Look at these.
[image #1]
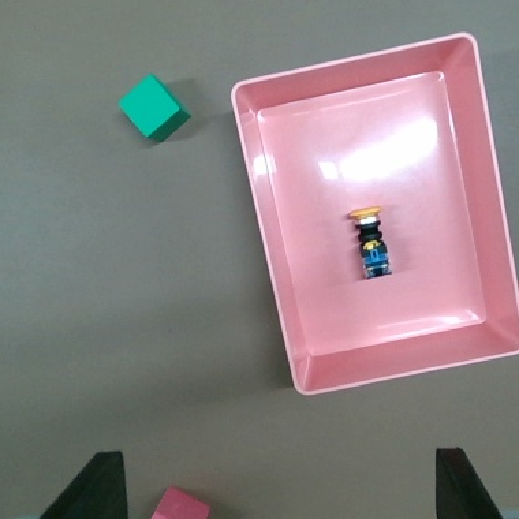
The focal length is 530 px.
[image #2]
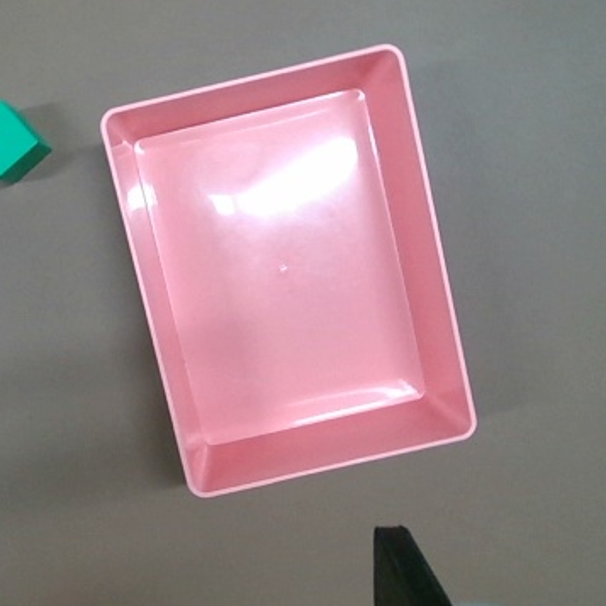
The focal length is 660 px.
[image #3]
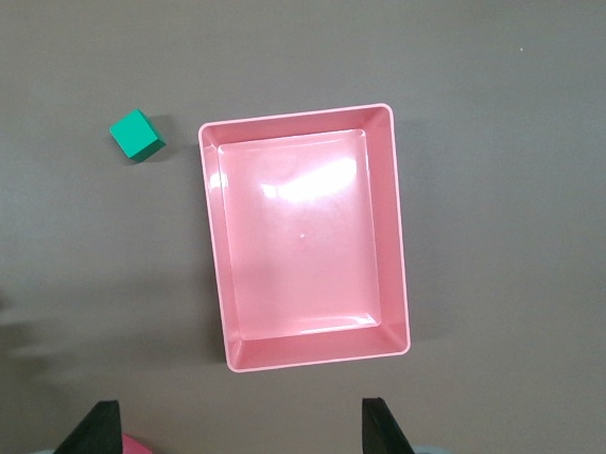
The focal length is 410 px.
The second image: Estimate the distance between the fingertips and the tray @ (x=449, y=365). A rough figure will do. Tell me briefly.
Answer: About 45cm.
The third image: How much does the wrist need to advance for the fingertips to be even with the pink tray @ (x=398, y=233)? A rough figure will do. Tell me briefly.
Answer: 37cm along the approach axis.
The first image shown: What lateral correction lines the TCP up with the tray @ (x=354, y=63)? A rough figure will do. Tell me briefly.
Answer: Probably 5cm right.
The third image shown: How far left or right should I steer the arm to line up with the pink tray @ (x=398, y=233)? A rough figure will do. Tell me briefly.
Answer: Roughly 18cm right.
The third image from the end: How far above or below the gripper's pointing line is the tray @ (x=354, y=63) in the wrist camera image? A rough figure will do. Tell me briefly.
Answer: Roughly 21cm up.
